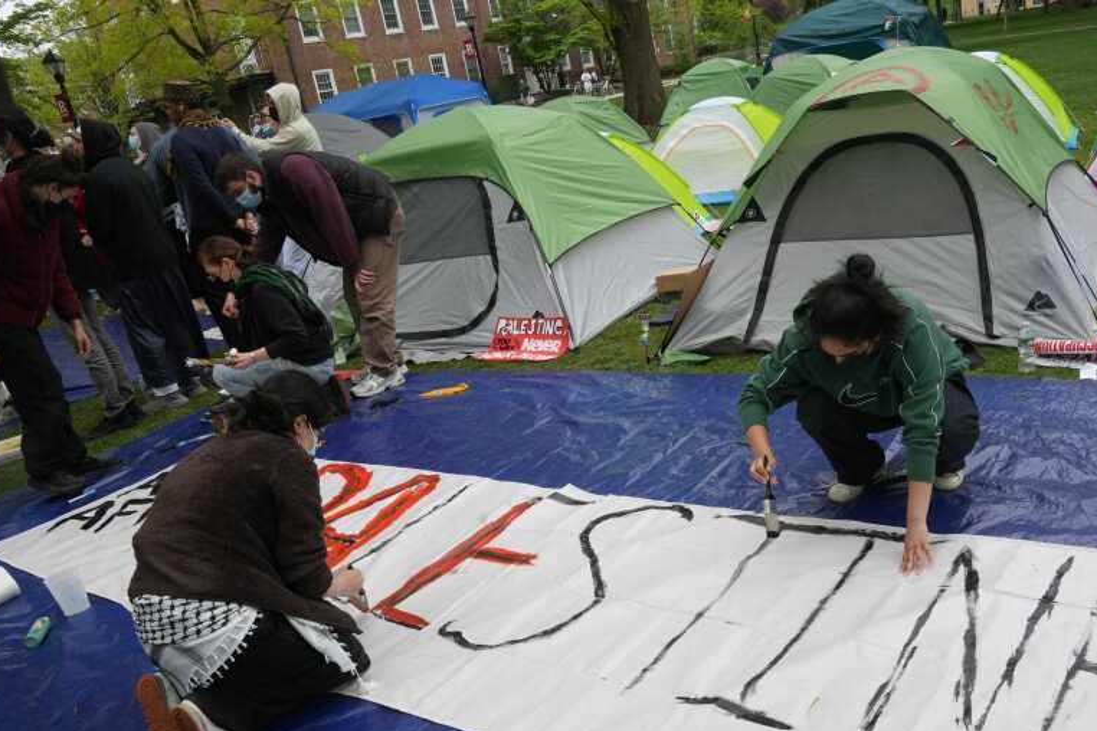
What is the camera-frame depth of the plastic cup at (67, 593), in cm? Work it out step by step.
Edges: (56, 570), (81, 614)
Real size across the line of sight ≈ 22.0 cm
Apparent size = √((81 - 56)² + (614 - 570)²) = 51 px
Focal length ≈ 880 px
Depth = focal length × real size / apparent size = 880 × 22.0 / 51 = 379.6 cm
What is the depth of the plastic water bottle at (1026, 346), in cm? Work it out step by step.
Edges: (1025, 321), (1027, 373)
Real size across the line of sight ≈ 26.8 cm
Apparent size = √((1027 - 1025)² + (373 - 321)²) = 52 px
Depth = focal length × real size / apparent size = 880 × 26.8 / 52 = 453.5 cm
